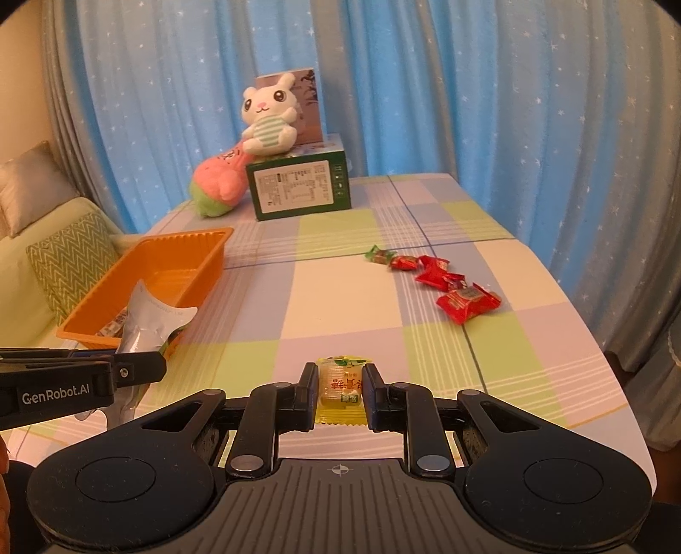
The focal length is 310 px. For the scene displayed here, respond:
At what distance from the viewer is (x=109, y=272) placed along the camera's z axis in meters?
0.444

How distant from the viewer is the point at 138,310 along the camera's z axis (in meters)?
0.180

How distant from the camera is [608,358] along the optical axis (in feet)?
3.469

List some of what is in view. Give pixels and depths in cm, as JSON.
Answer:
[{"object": "small yellow candy", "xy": [340, 385], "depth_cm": 13.1}, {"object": "sofa cushion", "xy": [72, 260], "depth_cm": 95.9}]

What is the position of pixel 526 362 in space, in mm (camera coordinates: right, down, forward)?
(207, 75, 305)

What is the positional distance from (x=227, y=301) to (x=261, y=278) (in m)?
0.065

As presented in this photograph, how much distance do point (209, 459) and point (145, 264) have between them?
577 millimetres

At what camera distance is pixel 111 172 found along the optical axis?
46.14 inches

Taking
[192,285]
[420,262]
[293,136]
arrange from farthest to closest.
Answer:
[293,136] > [420,262] > [192,285]

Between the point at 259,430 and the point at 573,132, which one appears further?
the point at 573,132

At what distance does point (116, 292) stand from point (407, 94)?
881 mm

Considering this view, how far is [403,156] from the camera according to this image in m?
0.910

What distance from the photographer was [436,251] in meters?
0.499

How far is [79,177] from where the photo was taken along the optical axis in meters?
1.149

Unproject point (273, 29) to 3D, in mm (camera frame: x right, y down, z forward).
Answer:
(-199, -789, 688)

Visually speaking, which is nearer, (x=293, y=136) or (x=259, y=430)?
(x=259, y=430)

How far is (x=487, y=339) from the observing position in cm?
34.2

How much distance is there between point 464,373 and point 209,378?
11.19 inches
